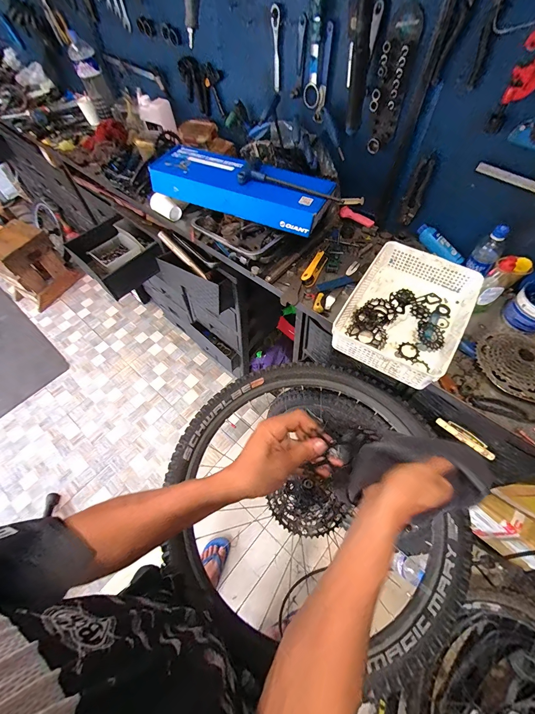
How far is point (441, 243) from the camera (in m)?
0.833
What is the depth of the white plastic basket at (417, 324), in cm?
72.5
